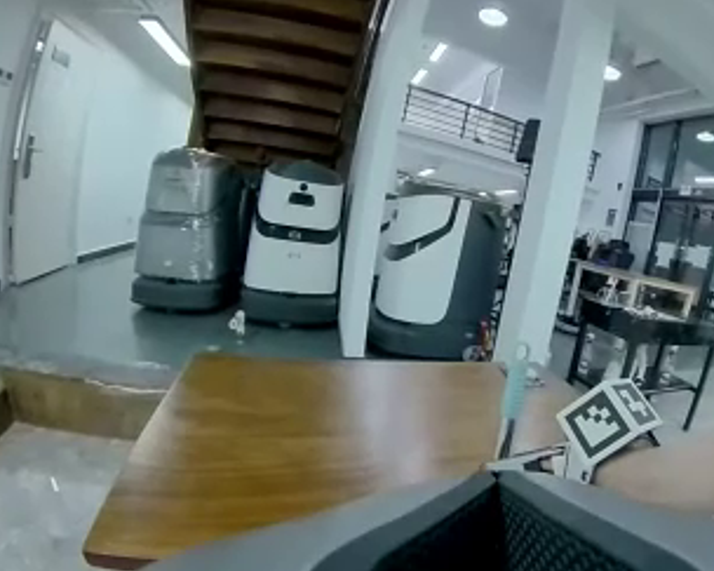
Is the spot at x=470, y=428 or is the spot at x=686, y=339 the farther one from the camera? the spot at x=686, y=339
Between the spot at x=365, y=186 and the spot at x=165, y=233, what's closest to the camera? the spot at x=365, y=186
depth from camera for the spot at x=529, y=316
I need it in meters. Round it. 1.6 meters
